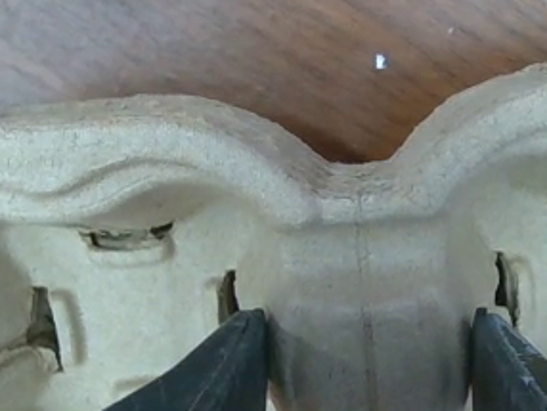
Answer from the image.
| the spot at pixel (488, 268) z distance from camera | 0.162 m |
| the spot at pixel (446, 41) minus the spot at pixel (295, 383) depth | 0.052 m |
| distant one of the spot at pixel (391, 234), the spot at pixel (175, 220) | The spot at pixel (175, 220) |
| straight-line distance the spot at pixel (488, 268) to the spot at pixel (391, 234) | 0.041 m |
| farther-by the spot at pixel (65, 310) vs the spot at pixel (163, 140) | 0.054 m |
